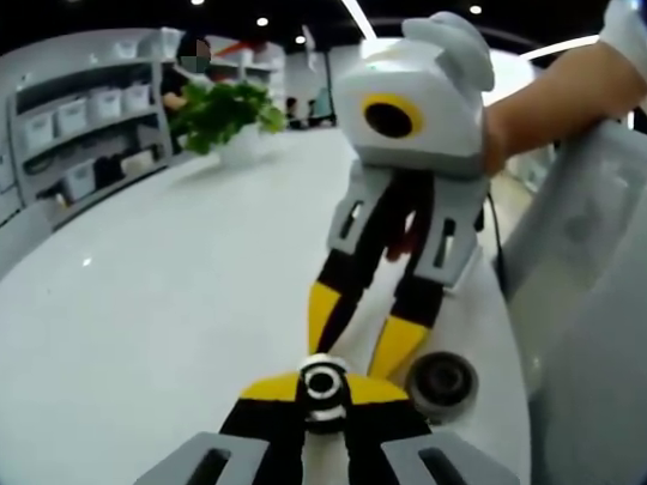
### 5.5 cm: is the surface at x=500, y=424 farther than that from the camera?
yep

### Estimate the camera's range to the surface at x=206, y=228. Roughly is fine. Reply in plain English.
The camera is 35 cm from the surface at x=206, y=228.

### If I'm looking through this camera, how far away is the surface at x=284, y=152? Roughly is fine. Reply in plain English.
Estimated at 87 cm.

### distance camera the surface at x=260, y=405
Roughly is fine. Reply in plain English.
Roughly 7 cm from the viewpoint.

### Distance of the surface at x=106, y=195 from the lens? Roughly is fine. Reply in plain English.
About 167 cm.

### How far does the camera sit from the surface at x=471, y=216? Roughly is fine. Reply in plain English.
About 11 cm.

### Need depth of the surface at x=304, y=153 from the camera. Roughly is fine. Reply in plain English.
81 cm, roughly.

